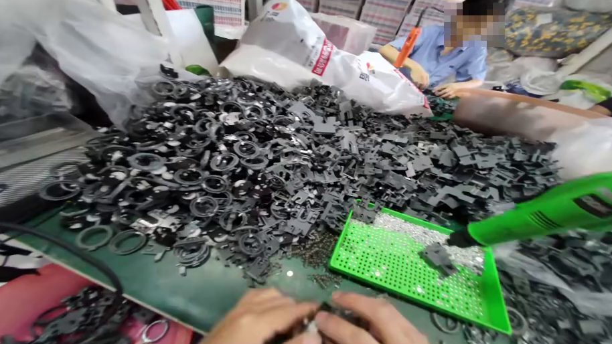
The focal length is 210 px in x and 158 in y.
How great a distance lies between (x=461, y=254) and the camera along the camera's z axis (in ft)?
1.209

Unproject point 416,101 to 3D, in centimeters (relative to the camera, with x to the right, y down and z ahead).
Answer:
(35.1, -29.4, 60.5)

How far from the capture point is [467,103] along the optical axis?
0.529 m

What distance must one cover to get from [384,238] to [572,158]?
0.412 meters

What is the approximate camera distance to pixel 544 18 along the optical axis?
122.8 centimetres

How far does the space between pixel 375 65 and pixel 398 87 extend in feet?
0.607

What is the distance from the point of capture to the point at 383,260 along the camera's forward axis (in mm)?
356

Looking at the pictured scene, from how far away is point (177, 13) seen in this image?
408 mm

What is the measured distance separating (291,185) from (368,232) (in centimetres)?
17.5

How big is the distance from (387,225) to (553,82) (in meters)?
2.483

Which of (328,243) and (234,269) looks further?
(328,243)

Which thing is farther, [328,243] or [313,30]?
[313,30]

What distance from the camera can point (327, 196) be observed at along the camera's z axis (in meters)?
0.367

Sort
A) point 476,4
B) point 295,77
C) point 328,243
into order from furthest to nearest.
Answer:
1. point 476,4
2. point 295,77
3. point 328,243

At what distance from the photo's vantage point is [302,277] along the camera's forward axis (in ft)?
1.117

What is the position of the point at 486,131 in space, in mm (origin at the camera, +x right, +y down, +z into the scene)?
(506, -149, 533)

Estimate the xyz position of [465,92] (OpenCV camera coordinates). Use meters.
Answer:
(0.451, -0.296, 0.523)

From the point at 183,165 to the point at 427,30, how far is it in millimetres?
1276

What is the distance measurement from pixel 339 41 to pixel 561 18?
63.34 inches

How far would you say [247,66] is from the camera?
19.02 inches

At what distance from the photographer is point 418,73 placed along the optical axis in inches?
31.93

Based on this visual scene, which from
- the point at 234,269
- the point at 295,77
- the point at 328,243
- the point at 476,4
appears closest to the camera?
the point at 234,269

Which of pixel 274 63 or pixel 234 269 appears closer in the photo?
pixel 234 269
